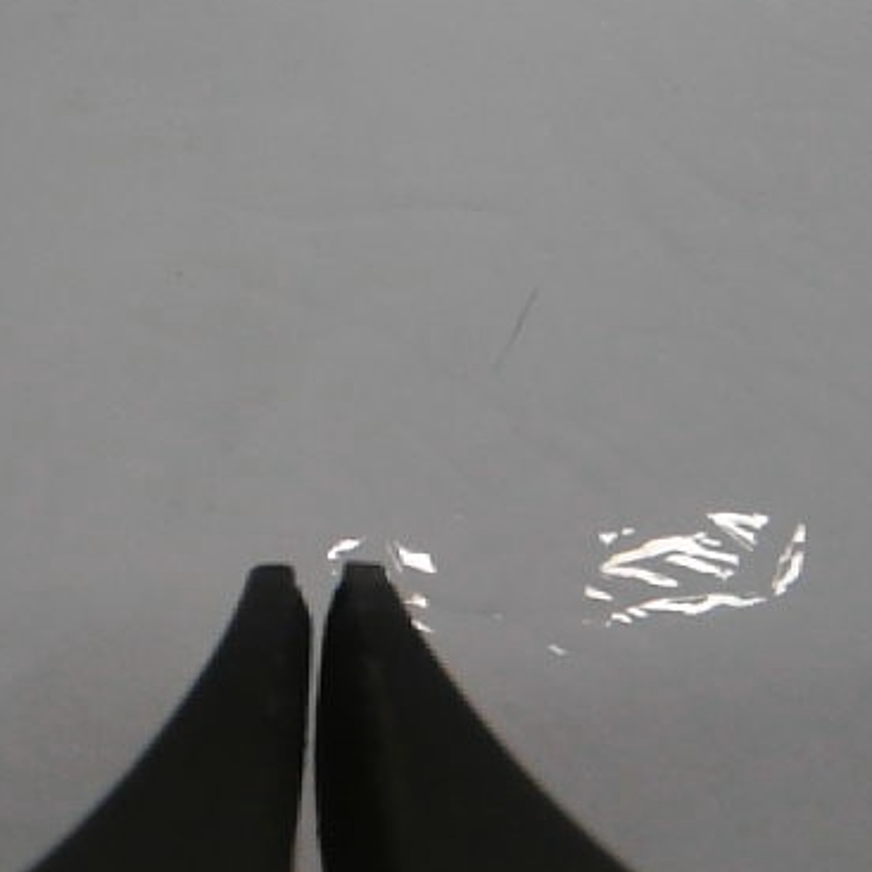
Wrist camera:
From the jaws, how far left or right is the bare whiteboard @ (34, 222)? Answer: 5.0 cm left.
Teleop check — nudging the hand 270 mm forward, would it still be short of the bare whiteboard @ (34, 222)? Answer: Nope.
